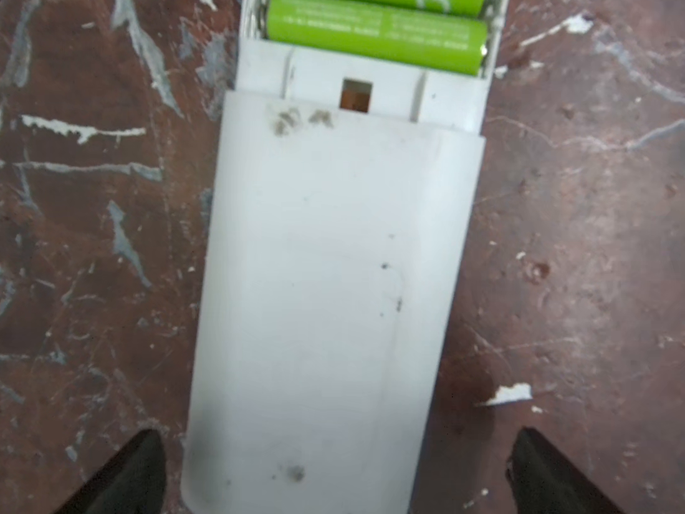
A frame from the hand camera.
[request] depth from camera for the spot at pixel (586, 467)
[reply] 11.2 cm, roughly.
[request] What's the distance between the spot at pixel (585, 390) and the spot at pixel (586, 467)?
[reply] Around 2.0 cm.
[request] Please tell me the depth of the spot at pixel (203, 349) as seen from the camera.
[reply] Its depth is about 9.4 cm.
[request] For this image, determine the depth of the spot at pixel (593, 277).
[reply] Around 10.0 cm.
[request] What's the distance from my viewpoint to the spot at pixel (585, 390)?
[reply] It's roughly 10.7 cm from the lens.
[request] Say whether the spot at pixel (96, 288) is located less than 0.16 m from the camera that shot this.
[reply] yes
